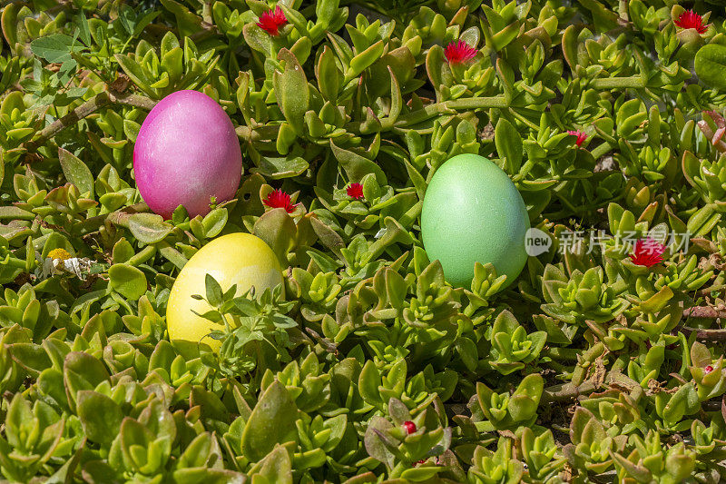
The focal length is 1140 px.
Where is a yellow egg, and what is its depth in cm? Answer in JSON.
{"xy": [227, 272], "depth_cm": 43.0}
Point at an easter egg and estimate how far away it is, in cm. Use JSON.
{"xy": [474, 220], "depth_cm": 44.7}
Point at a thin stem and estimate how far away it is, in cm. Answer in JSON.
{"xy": [90, 111], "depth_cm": 51.4}
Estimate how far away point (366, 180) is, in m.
0.47
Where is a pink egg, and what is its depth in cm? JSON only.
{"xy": [187, 154], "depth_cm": 46.3}
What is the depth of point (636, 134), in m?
0.51
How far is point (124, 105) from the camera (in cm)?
51.9
